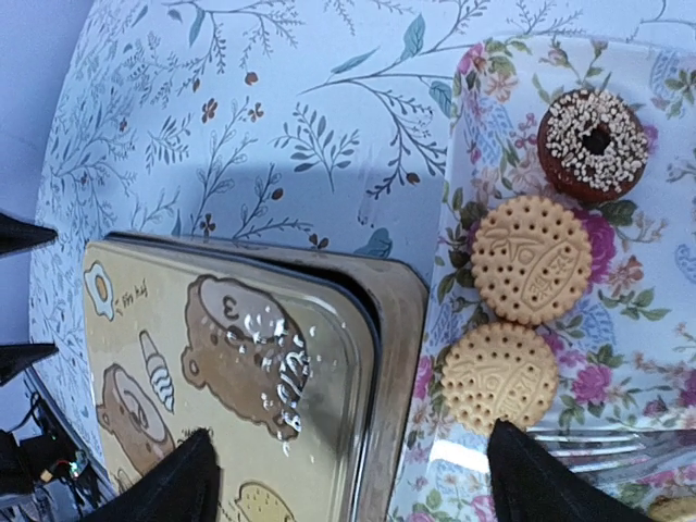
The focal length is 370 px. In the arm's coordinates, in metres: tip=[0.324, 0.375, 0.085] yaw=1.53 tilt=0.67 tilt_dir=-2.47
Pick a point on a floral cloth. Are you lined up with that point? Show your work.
Floral cloth: at (284, 122)
Where the gripper would land, going straight down: (366, 437)
Error right in the picture ≈ -0.073 m
Error up in the picture ≈ 0.133 m
Picture right, in the arm's axes = (cos(yaw), sin(yaw)) = (cos(1.53), sin(1.53)) = (0.041, 0.999)
Picture up, in the arm's axes = (-sin(yaw), cos(yaw)) = (-0.999, 0.041)
Move = error right × picture right + error up × picture up = -0.073 × (0.041, 0.999) + 0.133 × (-0.999, 0.041) = (-0.136, -0.067) m
New position = tip + move = (0.324, 0.375) + (-0.136, -0.067) = (0.188, 0.308) m
Distance to move = √((-0.136)² + (-0.067)²) = 0.152 m
Lined up (within 0.02 m)? 0.152 ≥ 0.02, so no
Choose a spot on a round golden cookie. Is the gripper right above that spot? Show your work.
Round golden cookie: at (533, 249)
Where the gripper would land, going straight down: (366, 437)
Error right in the picture ≈ 0.047 m
Error up in the picture ≈ 0.056 m
Picture right, in the arm's axes = (cos(yaw), sin(yaw)) = (cos(1.53), sin(1.53)) = (0.041, 0.999)
Picture up, in the arm's axes = (-sin(yaw), cos(yaw)) = (-0.999, 0.041)
Move = error right × picture right + error up × picture up = 0.047 × (0.041, 0.999) + 0.056 × (-0.999, 0.041) = (-0.054, 0.049) m
New position = tip + move = (0.324, 0.375) + (-0.054, 0.049) = (0.270, 0.424) m
Distance to move = √((-0.054)² + 0.049²) = 0.073 m
Lined up (within 0.02 m)? 0.073 ≥ 0.02, so no
